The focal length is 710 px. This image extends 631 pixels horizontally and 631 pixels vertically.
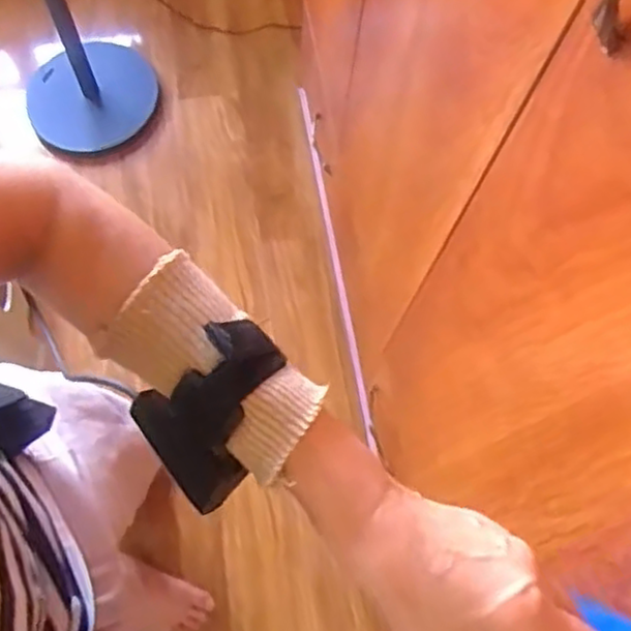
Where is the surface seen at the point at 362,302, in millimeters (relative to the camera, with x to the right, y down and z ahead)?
(75, -29, 1211)

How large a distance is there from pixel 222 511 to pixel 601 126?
112.4 centimetres

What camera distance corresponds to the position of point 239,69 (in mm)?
1822

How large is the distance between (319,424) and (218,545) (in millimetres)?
1083

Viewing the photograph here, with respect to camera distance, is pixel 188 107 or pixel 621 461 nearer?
pixel 621 461

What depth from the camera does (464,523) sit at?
379 mm

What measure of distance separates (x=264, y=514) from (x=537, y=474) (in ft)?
2.768

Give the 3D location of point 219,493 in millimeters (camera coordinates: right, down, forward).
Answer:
(-53, 92, 399)

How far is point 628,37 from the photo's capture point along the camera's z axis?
0.341 meters

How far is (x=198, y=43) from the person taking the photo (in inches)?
68.55

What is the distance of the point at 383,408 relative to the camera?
118.5 cm

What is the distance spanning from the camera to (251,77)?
183.0 centimetres

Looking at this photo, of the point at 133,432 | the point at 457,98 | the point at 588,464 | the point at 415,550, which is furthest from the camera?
the point at 133,432

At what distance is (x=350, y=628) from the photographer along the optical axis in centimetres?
131.1

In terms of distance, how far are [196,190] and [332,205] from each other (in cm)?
45.1

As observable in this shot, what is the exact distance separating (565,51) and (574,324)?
17.1 cm

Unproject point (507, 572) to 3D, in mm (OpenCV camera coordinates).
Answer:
(83, 109, 350)

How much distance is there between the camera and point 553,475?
55.3 cm

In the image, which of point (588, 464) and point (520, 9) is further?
point (588, 464)

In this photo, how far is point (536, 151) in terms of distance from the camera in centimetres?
46.6

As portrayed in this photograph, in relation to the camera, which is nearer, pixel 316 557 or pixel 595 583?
pixel 595 583

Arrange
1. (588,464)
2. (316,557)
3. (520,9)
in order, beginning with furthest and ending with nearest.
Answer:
(316,557) → (588,464) → (520,9)

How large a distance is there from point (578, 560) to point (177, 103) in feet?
4.730
